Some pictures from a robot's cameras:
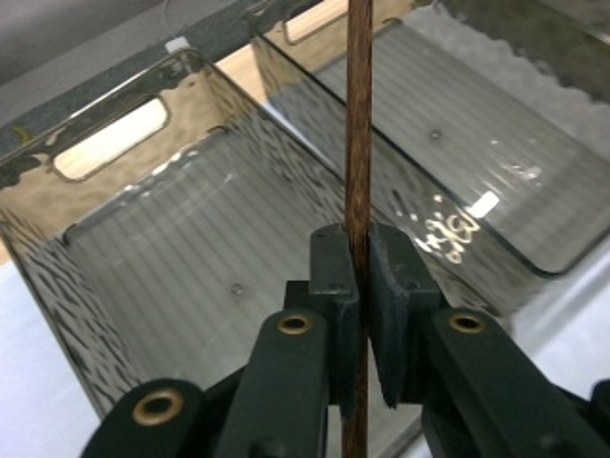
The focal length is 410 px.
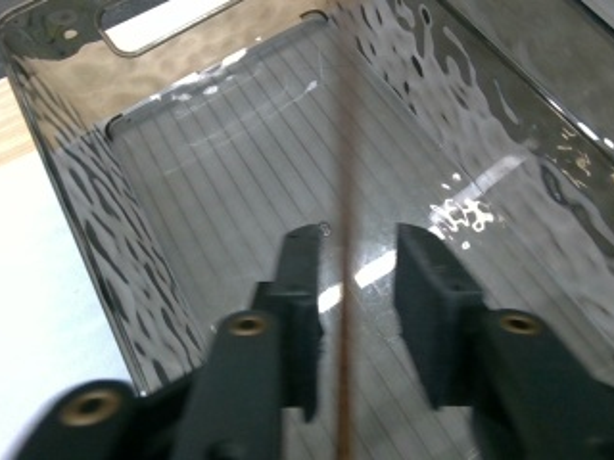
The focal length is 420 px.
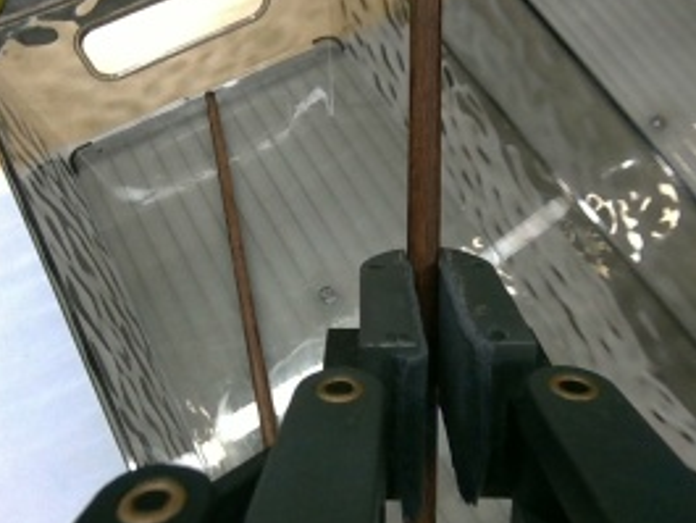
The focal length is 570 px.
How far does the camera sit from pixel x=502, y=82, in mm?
250 mm

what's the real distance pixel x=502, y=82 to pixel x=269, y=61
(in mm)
122 mm

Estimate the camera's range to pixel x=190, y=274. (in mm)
252 mm

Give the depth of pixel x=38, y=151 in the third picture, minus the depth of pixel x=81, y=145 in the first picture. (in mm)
-47 mm

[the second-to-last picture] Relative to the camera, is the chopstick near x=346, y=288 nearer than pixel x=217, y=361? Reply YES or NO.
NO

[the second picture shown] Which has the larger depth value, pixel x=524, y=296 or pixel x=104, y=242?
pixel x=524, y=296

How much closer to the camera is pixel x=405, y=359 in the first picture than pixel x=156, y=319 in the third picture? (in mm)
170 mm

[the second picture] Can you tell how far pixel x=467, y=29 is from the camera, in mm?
148 mm

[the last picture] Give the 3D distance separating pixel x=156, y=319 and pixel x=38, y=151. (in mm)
84 mm

